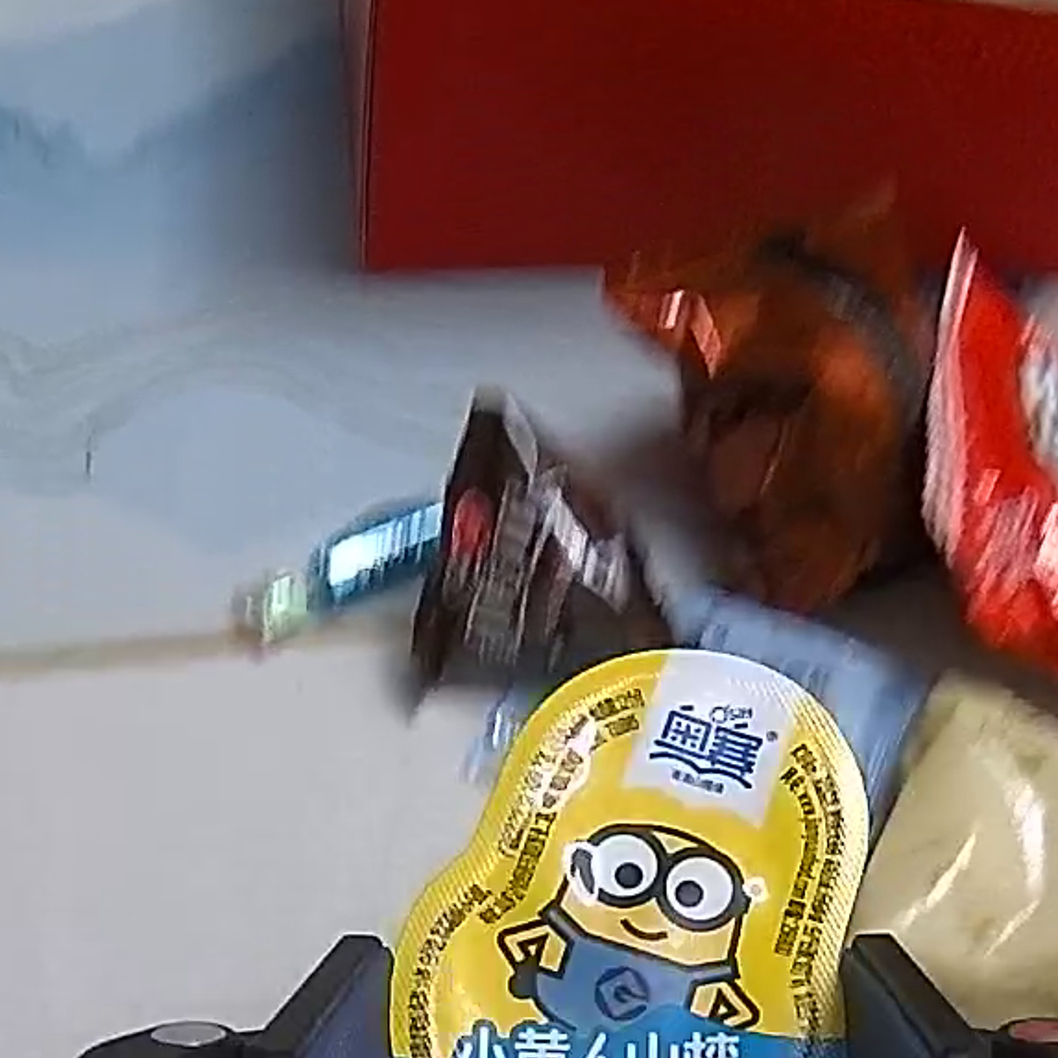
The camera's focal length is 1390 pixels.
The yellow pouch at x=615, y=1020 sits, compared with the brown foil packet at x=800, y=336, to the left in the photo.
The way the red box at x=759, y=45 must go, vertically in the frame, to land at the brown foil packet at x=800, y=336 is down.
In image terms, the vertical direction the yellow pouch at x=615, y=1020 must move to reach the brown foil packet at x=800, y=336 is up.
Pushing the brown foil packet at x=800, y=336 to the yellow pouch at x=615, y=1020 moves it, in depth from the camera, closer
